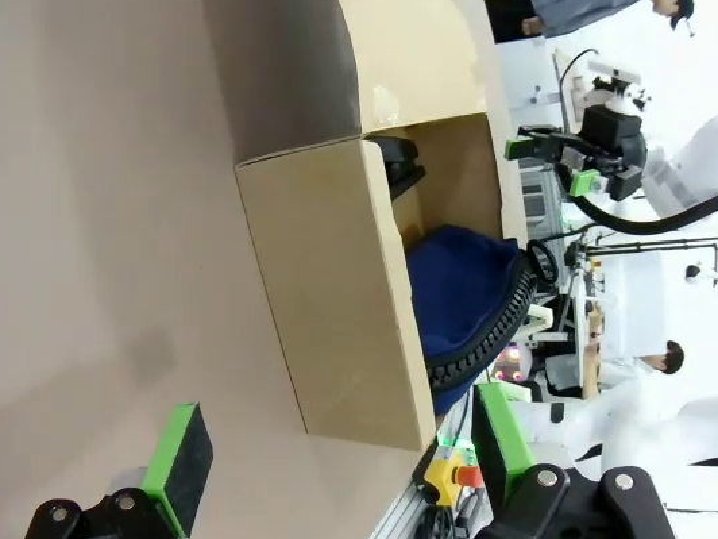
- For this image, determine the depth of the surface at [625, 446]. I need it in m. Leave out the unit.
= 0.692
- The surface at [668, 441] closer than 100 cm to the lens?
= Yep.
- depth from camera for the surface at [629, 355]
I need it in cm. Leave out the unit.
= 214.2
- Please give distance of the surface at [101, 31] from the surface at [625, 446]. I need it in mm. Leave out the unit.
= 854
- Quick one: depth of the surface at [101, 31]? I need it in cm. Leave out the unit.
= 18.6
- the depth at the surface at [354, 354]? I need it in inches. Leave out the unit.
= 10.7
